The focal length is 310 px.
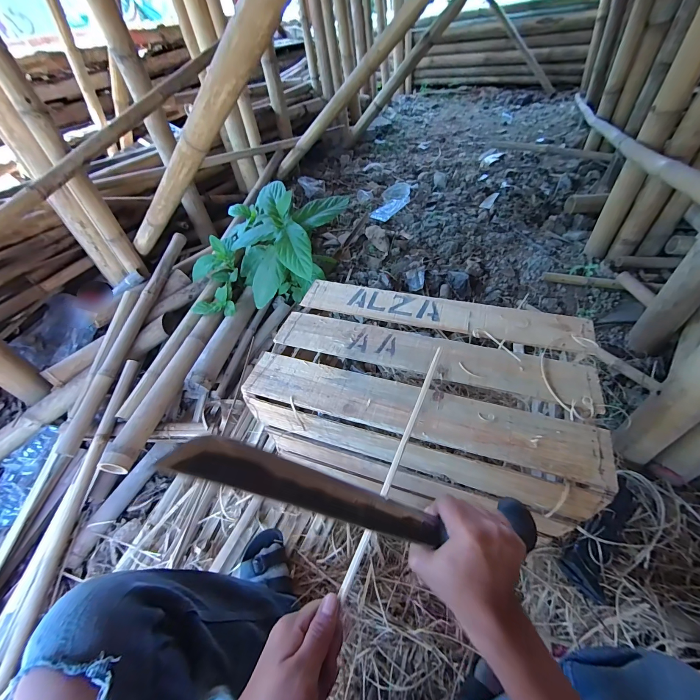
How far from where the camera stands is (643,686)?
28.0 centimetres

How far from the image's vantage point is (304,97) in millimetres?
2163

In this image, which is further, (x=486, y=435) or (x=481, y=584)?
(x=486, y=435)

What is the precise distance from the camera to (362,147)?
7.614ft

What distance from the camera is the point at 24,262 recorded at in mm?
1125

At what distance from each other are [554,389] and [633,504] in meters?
0.421

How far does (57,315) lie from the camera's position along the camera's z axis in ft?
4.180

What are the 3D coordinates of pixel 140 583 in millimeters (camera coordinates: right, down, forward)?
(-236, 263, 351)

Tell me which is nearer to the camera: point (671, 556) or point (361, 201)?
point (671, 556)

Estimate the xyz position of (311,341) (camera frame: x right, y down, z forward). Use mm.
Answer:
(-78, -17, 636)

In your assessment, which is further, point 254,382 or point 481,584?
point 254,382

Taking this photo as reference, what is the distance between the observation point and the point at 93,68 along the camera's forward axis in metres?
1.795

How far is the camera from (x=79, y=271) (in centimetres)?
121.9

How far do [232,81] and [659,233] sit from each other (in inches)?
58.66

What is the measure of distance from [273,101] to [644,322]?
207.5 centimetres

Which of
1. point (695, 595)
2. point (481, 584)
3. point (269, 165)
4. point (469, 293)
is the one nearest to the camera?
point (481, 584)

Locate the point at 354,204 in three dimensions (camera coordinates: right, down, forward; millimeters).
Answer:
(25, -813, 1743)

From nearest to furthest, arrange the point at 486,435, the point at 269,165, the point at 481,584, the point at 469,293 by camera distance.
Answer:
the point at 481,584
the point at 486,435
the point at 469,293
the point at 269,165

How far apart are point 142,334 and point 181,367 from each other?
23.0cm

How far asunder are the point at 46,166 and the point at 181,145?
56.1 cm

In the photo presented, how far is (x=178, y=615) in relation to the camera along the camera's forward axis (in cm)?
35.8

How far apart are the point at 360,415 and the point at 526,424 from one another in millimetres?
252

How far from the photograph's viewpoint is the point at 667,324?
0.915m
